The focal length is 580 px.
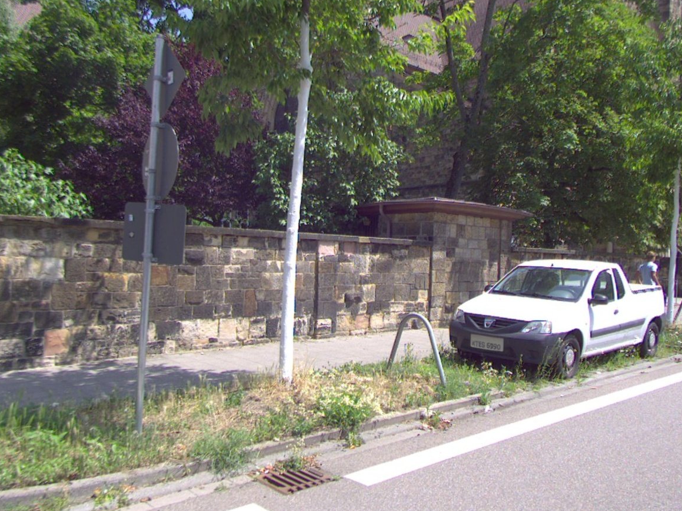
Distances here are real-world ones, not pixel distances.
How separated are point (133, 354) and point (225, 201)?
5805 millimetres

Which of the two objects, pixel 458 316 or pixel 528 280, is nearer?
pixel 458 316

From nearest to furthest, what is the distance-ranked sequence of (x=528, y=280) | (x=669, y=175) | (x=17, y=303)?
(x=17, y=303) → (x=528, y=280) → (x=669, y=175)

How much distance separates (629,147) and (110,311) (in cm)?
1478

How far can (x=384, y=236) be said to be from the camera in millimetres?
11173

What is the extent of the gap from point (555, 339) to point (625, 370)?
1725mm

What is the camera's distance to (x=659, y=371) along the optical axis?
839cm

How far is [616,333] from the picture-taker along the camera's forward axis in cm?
868

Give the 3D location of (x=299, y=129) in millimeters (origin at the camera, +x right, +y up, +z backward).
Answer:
(-413, 1212, -5847)

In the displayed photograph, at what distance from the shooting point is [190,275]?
8.55 meters

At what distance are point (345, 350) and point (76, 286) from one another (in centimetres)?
388

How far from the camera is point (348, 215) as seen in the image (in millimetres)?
12984

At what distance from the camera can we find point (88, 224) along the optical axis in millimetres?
13079

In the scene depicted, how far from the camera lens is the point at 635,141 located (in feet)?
47.1

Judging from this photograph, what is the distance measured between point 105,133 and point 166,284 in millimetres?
7782

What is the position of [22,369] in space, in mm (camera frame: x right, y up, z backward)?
(-3849, -1329, -6957)

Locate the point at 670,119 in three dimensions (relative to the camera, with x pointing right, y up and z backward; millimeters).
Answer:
(6517, 2594, -11736)

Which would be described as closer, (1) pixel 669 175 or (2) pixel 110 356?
(2) pixel 110 356

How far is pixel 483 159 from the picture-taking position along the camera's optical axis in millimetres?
22913

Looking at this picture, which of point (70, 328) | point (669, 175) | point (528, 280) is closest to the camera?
point (70, 328)

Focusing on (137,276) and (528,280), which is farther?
(528,280)

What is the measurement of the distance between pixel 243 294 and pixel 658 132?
8.74 meters

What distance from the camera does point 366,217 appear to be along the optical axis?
539 inches
